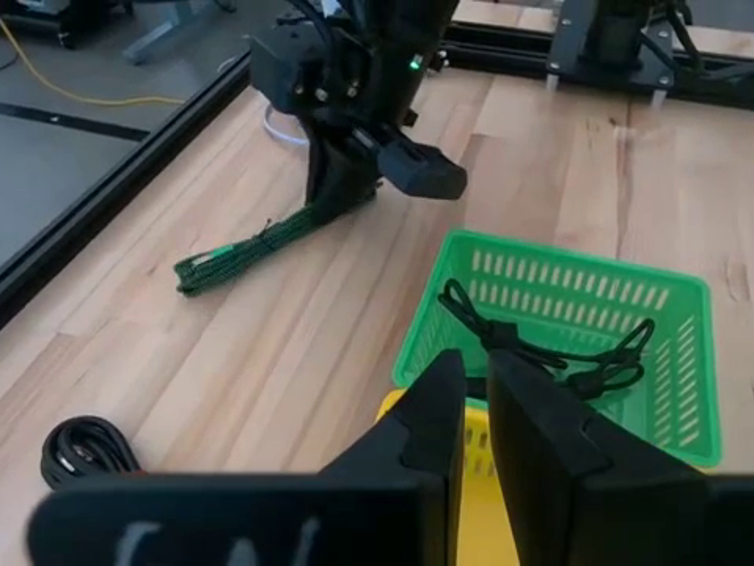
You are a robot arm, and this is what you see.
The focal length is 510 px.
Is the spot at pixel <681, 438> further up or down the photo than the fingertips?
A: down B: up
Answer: A
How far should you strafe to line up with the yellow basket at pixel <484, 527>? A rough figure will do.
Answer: 16 millimeters to the right
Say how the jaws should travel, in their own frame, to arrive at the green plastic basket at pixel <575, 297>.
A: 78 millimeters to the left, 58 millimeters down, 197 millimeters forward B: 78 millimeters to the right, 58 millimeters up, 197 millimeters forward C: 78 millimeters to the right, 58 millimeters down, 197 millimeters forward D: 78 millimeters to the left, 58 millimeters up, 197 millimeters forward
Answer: C
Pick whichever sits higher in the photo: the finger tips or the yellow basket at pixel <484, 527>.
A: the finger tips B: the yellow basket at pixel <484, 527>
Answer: A
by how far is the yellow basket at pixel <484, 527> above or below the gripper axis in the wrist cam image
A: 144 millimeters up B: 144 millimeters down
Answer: B
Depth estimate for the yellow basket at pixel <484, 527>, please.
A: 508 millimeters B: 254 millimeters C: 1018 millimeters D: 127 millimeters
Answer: B
